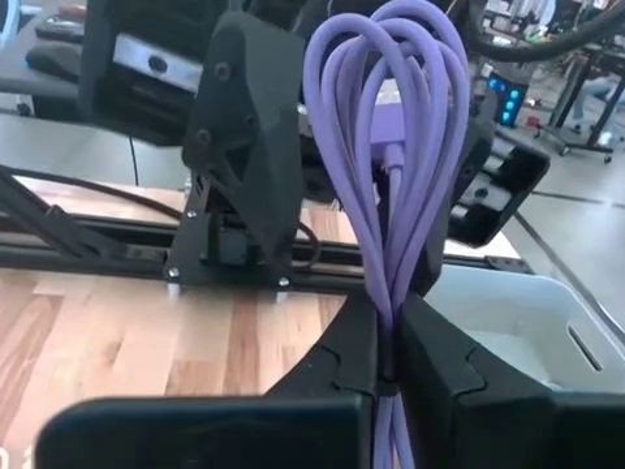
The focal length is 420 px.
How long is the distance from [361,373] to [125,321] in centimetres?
36.9

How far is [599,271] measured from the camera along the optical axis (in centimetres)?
235.2

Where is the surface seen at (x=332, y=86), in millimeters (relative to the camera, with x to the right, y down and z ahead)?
(4, -31, 90)

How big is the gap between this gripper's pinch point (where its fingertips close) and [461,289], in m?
0.335

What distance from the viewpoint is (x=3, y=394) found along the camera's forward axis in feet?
1.032

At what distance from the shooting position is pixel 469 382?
6.0 cm

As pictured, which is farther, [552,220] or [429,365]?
[552,220]

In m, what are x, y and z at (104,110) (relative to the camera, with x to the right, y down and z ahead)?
(-0.078, -0.047, 0.166)

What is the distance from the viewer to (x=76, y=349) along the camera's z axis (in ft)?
1.162

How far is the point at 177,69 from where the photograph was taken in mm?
159

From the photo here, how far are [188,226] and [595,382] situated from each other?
423mm

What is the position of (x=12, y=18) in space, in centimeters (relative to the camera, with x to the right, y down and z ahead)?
(-153.4, -110.6, 229.8)

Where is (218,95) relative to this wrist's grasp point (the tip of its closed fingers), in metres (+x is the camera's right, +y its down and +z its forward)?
(-0.050, -0.065, 0.035)

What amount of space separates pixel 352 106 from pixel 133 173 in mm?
637

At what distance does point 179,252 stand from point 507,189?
1.102ft

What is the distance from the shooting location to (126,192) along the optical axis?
547mm

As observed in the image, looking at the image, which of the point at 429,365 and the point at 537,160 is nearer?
the point at 429,365

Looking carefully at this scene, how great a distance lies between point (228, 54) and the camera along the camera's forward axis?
0.454ft

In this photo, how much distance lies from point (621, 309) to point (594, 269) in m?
0.349

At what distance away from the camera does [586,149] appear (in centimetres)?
407.1

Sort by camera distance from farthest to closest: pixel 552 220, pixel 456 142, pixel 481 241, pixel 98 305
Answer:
pixel 552 220, pixel 98 305, pixel 481 241, pixel 456 142

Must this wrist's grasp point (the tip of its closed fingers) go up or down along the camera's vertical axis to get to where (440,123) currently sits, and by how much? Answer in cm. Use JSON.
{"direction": "up", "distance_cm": 4.2}

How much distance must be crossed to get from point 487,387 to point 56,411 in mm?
340

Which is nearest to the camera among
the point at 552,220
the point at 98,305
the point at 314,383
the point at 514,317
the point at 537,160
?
the point at 314,383

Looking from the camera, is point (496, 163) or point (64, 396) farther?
point (64, 396)

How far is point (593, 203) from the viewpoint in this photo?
3.173 m

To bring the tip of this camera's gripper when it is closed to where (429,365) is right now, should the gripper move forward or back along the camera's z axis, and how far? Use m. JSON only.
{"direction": "back", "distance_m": 0.039}
